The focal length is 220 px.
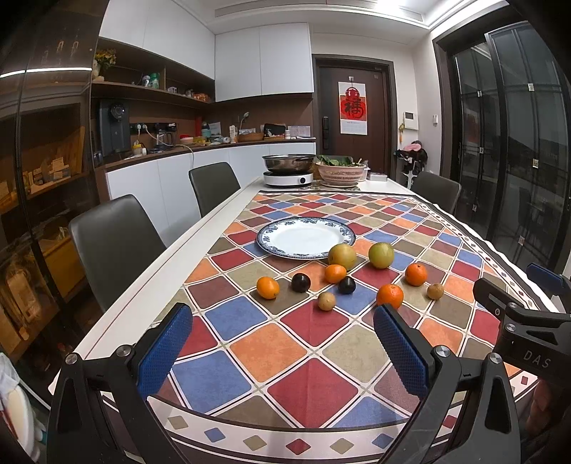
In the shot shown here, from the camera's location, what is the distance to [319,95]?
2130 mm

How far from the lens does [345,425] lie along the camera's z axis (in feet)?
0.46

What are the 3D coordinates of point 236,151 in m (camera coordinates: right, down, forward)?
(-0.479, -0.940, 2.080)

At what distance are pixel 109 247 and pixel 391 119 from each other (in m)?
2.79

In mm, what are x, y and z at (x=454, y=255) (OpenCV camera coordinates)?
(397, 28, 394)

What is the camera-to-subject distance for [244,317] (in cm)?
28.2

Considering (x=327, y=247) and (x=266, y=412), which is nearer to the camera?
(x=266, y=412)

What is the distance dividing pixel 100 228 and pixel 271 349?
77.5 centimetres

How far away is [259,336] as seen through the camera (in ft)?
0.83

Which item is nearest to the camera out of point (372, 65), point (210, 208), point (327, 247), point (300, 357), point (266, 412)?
point (266, 412)

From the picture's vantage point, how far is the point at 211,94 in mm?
1871

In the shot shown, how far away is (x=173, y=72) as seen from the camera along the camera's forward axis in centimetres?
127.8

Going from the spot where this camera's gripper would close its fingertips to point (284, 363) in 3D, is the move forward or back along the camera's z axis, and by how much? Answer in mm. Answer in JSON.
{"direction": "forward", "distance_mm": 86}

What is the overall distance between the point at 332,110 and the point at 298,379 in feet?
8.85

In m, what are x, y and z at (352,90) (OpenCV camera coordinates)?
(0.829, -1.812, 2.055)

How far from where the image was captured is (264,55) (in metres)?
1.60

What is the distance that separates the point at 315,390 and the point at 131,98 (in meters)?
1.84

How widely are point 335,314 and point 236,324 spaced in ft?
0.44

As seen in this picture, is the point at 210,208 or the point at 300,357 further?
the point at 210,208

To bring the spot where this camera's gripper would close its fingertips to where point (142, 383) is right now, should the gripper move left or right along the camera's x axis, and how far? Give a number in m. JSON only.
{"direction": "left", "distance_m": 0.049}

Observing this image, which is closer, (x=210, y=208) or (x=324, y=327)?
(x=324, y=327)

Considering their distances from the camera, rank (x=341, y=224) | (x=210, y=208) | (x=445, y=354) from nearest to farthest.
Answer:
1. (x=445, y=354)
2. (x=341, y=224)
3. (x=210, y=208)

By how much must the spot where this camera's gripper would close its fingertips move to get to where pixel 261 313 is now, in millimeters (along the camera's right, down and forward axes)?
(-30, 62, 160)

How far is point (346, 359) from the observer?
214 mm

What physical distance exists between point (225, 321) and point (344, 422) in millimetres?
197

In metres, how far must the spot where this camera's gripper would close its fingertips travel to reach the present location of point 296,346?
0.14

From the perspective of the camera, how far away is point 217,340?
24.6cm
